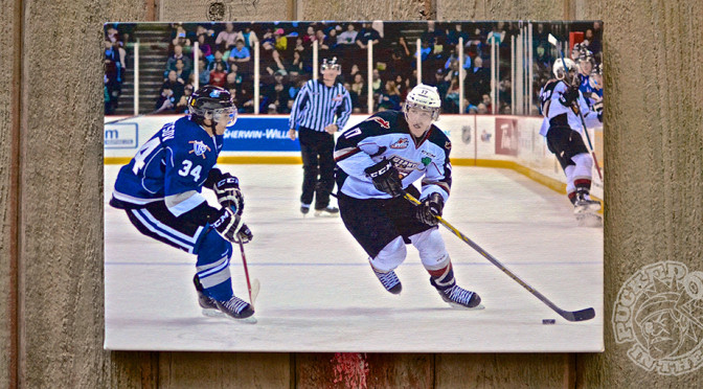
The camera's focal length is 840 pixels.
How far away does the canvas print at (355, 188) sit from the point where this was shot?
30.8 inches
What is the longest dimension of the canvas print at (355, 188)?
17.9 inches
